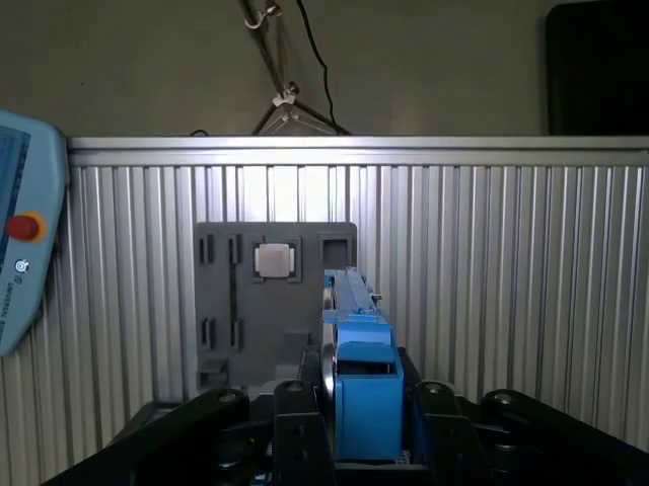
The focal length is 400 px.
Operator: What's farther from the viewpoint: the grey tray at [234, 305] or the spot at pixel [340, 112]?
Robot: the spot at pixel [340, 112]
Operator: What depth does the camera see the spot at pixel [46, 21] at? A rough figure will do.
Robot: 126 cm
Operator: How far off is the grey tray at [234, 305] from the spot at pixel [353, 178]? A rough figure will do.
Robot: 22 cm
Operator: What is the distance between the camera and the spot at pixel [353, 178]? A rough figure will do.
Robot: 50 cm
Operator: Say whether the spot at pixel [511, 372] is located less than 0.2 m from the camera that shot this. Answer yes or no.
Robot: no
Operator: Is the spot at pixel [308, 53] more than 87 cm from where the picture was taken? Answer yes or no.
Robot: yes
